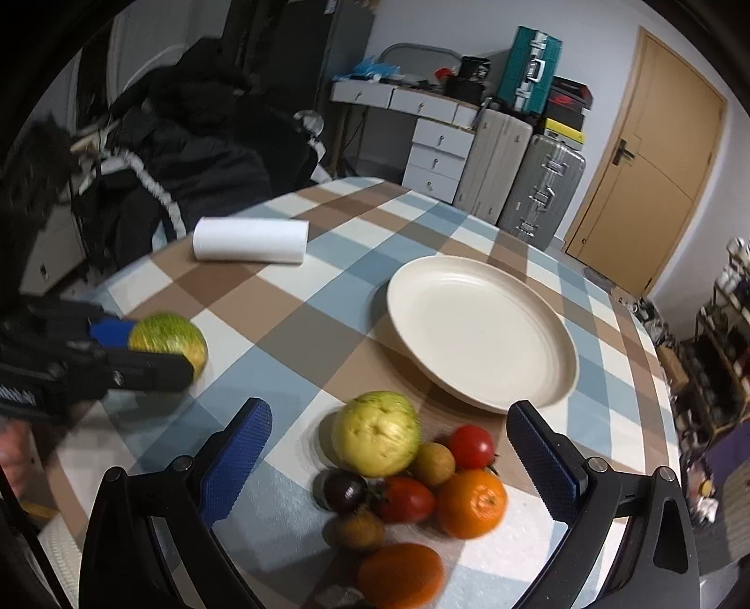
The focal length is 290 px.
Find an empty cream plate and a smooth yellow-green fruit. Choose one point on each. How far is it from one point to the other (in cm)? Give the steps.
Empty cream plate: pixel (478, 328), depth ~ 26.9 cm
Smooth yellow-green fruit: pixel (375, 434), depth ~ 13.1 cm
Difference across the image ~ 10.5 cm
Depth difference = 26.9 - 13.1 = 13.8 cm
Distance = sqrt(difference across the image**2 + depth difference**2) = sqrt(10.5**2 + 13.8**2) = 17.3 cm
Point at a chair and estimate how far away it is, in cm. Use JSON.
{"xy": [188, 159], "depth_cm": 40.3}
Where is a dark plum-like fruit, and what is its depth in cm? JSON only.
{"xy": [345, 490], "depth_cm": 12.8}
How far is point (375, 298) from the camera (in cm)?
27.1
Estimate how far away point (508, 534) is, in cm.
13.7
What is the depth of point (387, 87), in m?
1.28
